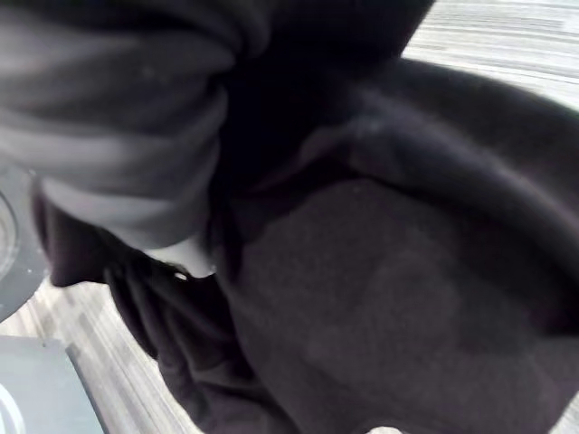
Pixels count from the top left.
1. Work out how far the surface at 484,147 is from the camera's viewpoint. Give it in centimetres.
7.4
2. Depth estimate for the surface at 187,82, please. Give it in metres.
0.061
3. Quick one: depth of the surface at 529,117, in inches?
3.0
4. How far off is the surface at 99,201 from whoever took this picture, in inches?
2.8
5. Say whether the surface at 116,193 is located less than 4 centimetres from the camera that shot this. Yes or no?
No.
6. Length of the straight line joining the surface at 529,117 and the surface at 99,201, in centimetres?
11.5
